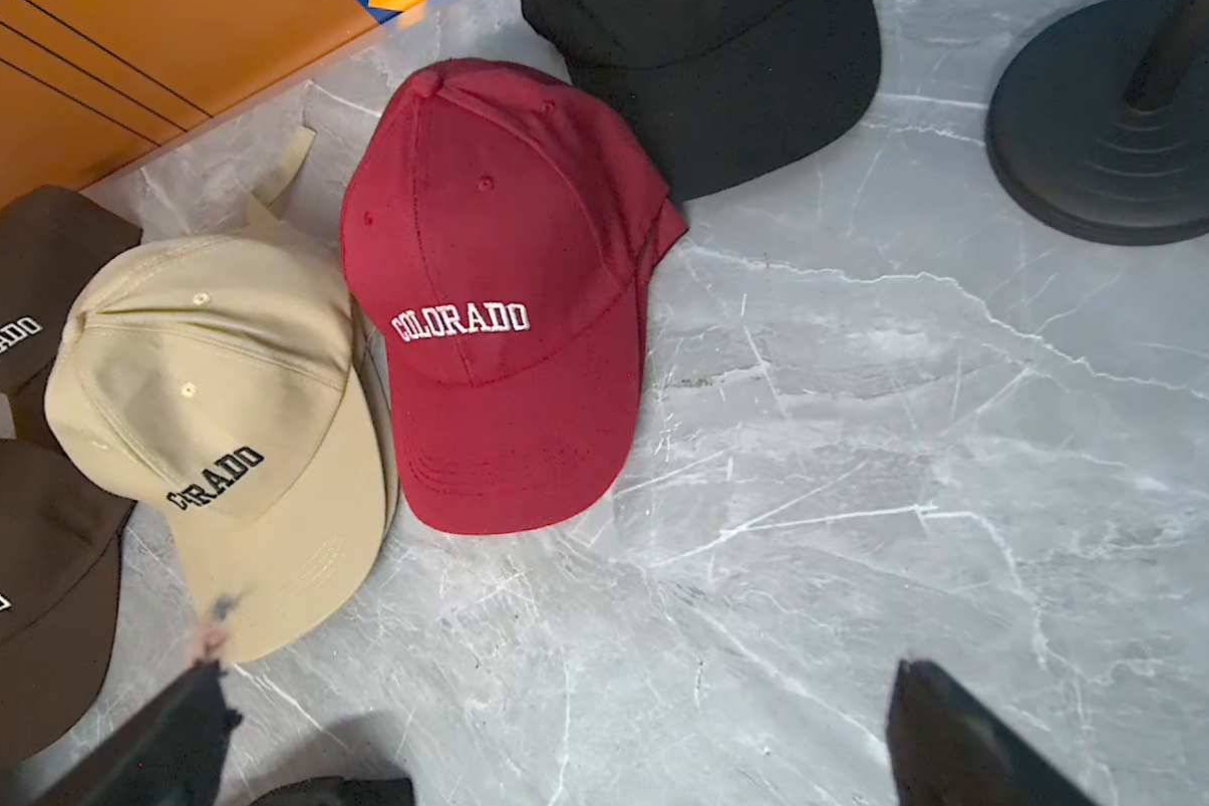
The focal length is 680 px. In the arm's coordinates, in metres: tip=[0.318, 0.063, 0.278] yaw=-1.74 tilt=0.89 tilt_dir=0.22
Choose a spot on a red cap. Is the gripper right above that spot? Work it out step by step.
Red cap: pixel (515, 224)
Where the gripper would land: (794, 612)
Gap right in the picture ≈ -0.104 m
Gap up in the picture ≈ 0.167 m
Picture right, in the arm's axes = (cos(yaw), sin(yaw)) = (cos(-1.74), sin(-1.74)) = (-0.168, -0.986)
Picture up, in the arm's axes = (-sin(yaw), cos(yaw)) = (0.986, -0.168)
Move = gap right × picture right + gap up × picture up = -0.104 × (-0.168, -0.986) + 0.167 × (0.986, -0.168) = (0.182, 0.074) m
Target = tip + move = (0.318, 0.063) + (0.182, 0.074) = (0.500, 0.137) m
Distance to move = √(0.182² + 0.074²) = 0.196 m
Lined up (within 0.02 m)? 0.196 ≥ 0.02, so no
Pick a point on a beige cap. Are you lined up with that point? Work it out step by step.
Beige cap: pixel (208, 404)
Where the gripper would land: (794, 612)
Gap right in the picture ≈ -0.312 m
Gap up in the picture ≈ 0.100 m
Picture right, in the arm's axes = (cos(yaw), sin(yaw)) = (cos(-1.74), sin(-1.74)) = (-0.168, -0.986)
Picture up, in the arm's axes = (-sin(yaw), cos(yaw)) = (0.986, -0.168)
Move = gap right × picture right + gap up × picture up = -0.312 × (-0.168, -0.986) + 0.100 × (0.986, -0.168) = (0.151, 0.291) m
Target = tip + move = (0.318, 0.063) + (0.151, 0.291) = (0.469, 0.354) m
Distance to move = √(0.151² + 0.291²) = 0.328 m
Lined up (within 0.02 m)? 0.328 ≥ 0.02, so no
